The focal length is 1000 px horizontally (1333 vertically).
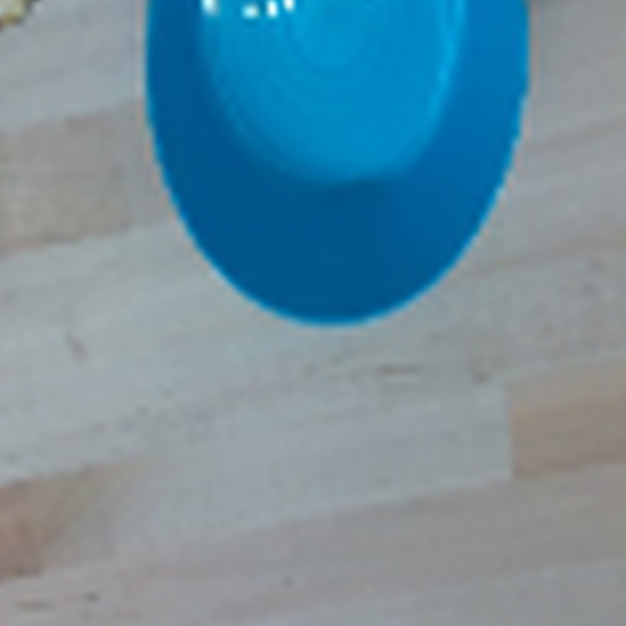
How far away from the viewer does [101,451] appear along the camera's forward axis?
1.352ft

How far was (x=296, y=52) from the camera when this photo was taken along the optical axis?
0.36 m

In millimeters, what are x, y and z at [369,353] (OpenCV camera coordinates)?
(23, 12, 398)

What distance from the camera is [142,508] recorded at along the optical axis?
1.383 feet

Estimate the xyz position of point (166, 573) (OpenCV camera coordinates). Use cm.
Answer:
(-6.3, 8.3, 43.2)

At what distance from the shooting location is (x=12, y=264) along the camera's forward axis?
385 mm

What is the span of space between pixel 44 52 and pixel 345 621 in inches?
8.67

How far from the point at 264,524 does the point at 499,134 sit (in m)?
0.16

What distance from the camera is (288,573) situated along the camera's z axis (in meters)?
0.43

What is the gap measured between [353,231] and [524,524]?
0.13 m

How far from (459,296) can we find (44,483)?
0.18 metres

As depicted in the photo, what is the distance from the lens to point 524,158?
0.37 meters

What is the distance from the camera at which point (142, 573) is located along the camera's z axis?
1.416 ft

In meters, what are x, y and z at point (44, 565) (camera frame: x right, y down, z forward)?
(-0.114, 0.080, 0.429)

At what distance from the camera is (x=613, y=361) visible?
0.40m

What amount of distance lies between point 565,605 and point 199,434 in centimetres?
16.9

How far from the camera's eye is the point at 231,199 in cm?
35.4

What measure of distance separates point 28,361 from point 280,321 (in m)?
0.10
